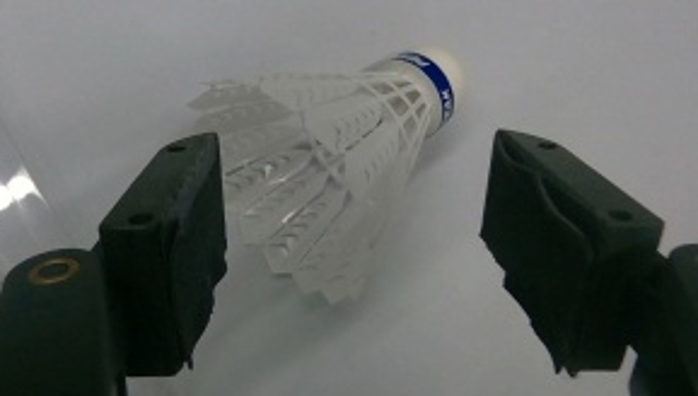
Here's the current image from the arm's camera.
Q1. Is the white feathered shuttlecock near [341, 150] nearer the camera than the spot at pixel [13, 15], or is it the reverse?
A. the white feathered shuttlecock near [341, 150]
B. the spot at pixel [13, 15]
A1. A. the white feathered shuttlecock near [341, 150]

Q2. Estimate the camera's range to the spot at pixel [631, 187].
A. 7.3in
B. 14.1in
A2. A. 7.3in

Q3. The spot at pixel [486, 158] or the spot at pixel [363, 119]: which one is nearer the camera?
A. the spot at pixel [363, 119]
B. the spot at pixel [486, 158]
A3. A. the spot at pixel [363, 119]

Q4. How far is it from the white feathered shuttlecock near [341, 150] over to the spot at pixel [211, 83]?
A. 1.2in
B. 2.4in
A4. B. 2.4in

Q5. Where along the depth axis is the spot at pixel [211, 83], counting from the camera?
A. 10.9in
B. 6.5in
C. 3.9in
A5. B. 6.5in

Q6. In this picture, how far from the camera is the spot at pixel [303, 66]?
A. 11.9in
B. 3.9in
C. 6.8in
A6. C. 6.8in

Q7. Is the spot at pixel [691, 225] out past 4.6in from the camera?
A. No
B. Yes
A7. B. Yes

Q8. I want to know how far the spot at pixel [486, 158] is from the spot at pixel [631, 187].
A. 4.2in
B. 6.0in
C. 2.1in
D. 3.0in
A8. C. 2.1in

